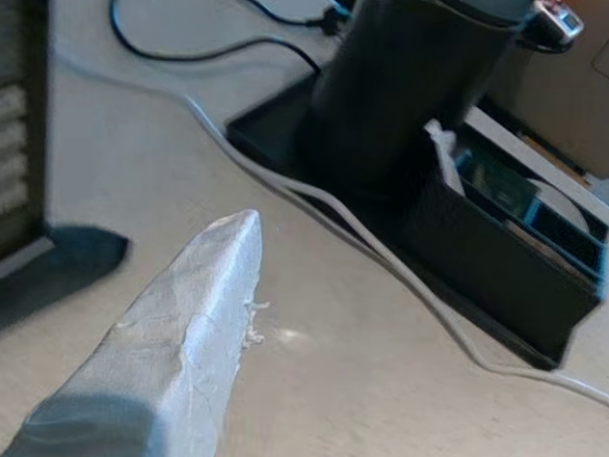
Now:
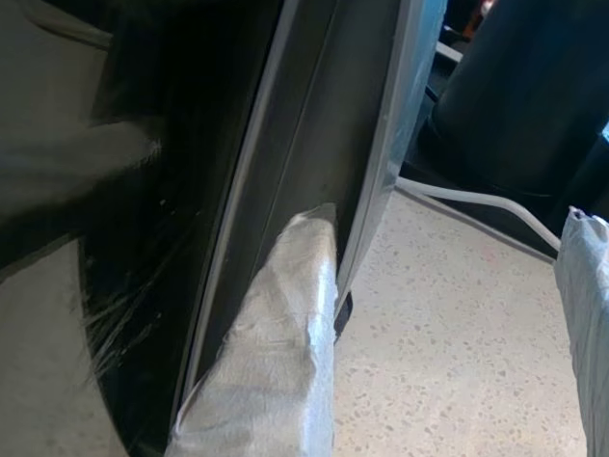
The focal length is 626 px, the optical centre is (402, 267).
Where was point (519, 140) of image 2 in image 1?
[359, 145]
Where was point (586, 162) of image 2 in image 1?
[413, 173]
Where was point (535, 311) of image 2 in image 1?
[332, 300]
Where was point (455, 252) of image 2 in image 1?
[278, 236]
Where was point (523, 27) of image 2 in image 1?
[359, 44]
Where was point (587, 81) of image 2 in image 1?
[410, 100]
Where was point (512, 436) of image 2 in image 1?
[233, 396]
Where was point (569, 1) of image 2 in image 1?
[389, 26]
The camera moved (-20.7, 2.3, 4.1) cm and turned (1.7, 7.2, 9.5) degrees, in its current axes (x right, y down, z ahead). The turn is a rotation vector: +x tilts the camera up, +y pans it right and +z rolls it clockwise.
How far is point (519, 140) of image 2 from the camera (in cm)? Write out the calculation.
Match in image 1: (359, 145)
Lens distortion: small
Corrected for the turn = (359, 145) rotated by (-1.7, -7.2, -9.5) degrees = (261, 177)
Shift in x = 261 − 519 = -258 px
Pixels from centre = 261 − 402 = -141 px
Depth = (focal length × move right − pixels from centre × move ahead) ÷ shift = (626 × (-20.7) − (-141) × 4.1) ÷ (-258) = (-12958.2 − (-578.1)) ÷ (-258) = -12380.1 ÷ (-258) = 48.0 cm
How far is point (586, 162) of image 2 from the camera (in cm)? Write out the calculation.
Match in image 1: (413, 173)
Lens distortion: small
Corrected for the turn = (413, 173) rotated by (-1.7, -7.2, -9.5) degrees = (320, 197)
Shift in x = 320 − 586 = -266 px
Pixels from centre = 320 − 402 = -82 px
Depth = (focal length × move right − pixels from centre × move ahead) ÷ shift = (626 × (-20.7) − (-82) × 4.1) ÷ (-266) = (-12958.2 − (-336.2)) ÷ (-266) = -12622 ÷ (-266) = 47.5 cm
